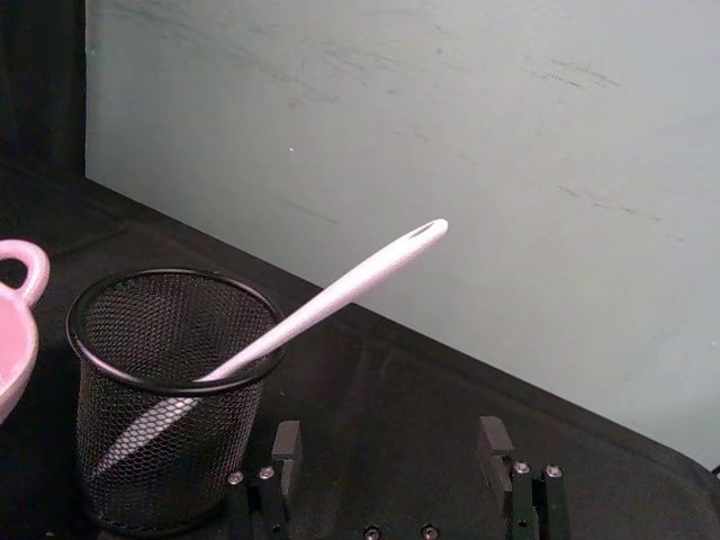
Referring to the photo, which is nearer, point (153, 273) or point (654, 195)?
point (153, 273)

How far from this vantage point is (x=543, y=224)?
2.161ft

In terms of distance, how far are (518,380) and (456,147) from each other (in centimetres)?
37.4

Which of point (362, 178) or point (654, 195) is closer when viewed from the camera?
point (654, 195)

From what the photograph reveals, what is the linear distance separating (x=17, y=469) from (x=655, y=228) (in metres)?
0.728

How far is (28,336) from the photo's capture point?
21.1 centimetres

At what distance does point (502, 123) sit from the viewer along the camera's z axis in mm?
627

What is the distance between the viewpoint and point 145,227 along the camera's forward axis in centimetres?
44.2

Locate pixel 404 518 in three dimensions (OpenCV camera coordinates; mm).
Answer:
(27, 149, 264)

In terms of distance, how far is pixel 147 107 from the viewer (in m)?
0.793

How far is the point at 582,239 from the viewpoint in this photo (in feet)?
2.133

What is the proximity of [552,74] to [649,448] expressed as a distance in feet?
1.523

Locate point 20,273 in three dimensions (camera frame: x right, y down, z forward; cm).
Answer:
(-25.8, 0.2, 33.4)

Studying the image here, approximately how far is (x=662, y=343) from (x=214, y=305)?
2.283 feet

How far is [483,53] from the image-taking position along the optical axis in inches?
23.78

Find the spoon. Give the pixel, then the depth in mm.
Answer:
[327,297], 183 mm

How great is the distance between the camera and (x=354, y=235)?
29.86 inches

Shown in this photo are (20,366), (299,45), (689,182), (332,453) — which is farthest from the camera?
(299,45)
